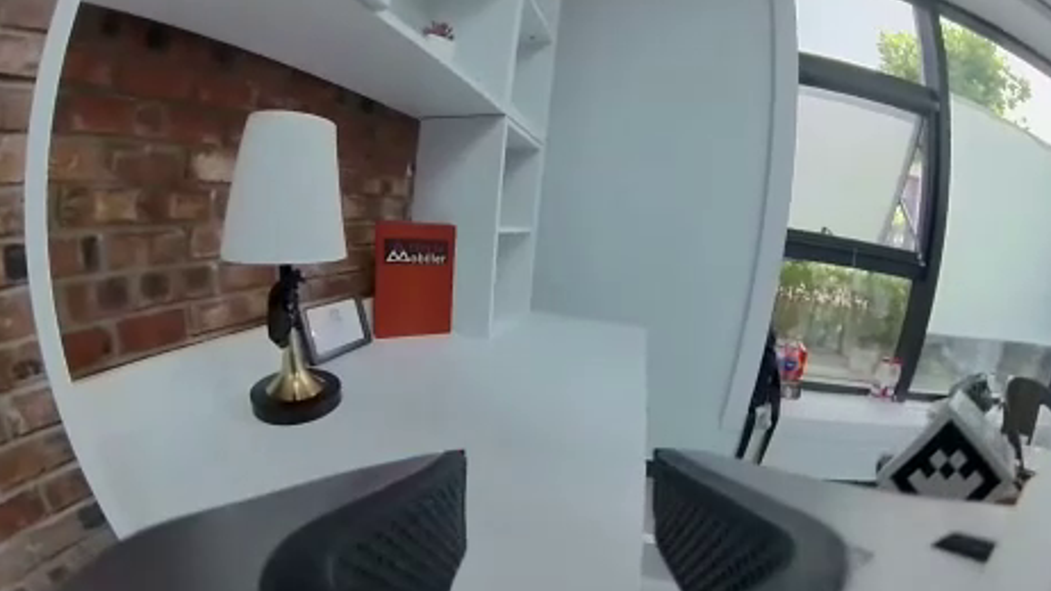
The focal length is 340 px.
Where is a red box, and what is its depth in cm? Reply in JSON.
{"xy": [415, 276], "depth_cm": 72.2}
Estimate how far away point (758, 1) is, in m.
1.048
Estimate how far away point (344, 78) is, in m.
0.506
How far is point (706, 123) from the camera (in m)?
1.166
